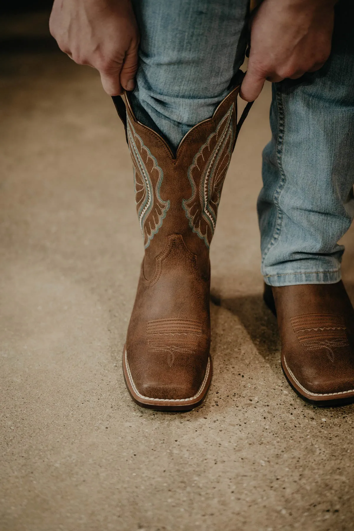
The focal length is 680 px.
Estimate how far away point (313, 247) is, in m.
0.845
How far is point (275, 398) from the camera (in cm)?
81.5
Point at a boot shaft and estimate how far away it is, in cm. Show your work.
Pixel: (181, 182)
Endpoints: (149, 278), (235, 88)
Apparent size = sqrt((235 - 149)^2 + (278 - 88)^2) = 209 px
Real size ≈ 24.7 cm
Distance = focal length * real size / apparent size = 680 * 24.7 / 209 = 80.4 cm
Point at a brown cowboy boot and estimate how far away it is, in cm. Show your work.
Pixel: (174, 256)
Endpoints: (161, 407), (238, 86)
Apparent size = sqrt((238 - 161)^2 + (407 - 86)^2) = 330 px
Real size ≈ 39.5 cm
Distance = focal length * real size / apparent size = 680 * 39.5 / 330 = 81.4 cm
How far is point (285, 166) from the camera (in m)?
0.846
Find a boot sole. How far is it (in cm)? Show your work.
Pixel: (166, 401)
Endpoints: (126, 386), (206, 395)
Apparent size = sqrt((206 - 126)^2 + (395 - 386)^2) = 81 px
Real size ≈ 9.2 cm
Distance = focal length * real size / apparent size = 680 * 9.2 / 81 = 77.2 cm
